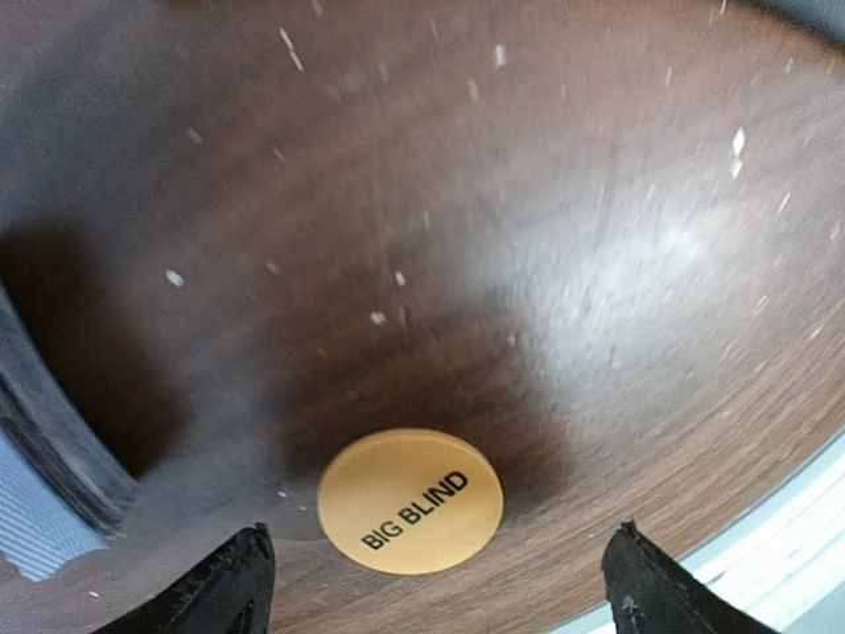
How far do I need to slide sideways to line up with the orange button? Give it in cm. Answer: Left 0.8 cm
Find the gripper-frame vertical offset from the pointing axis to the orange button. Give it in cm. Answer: Up 0.3 cm
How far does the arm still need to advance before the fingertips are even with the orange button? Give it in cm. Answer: 1.6 cm
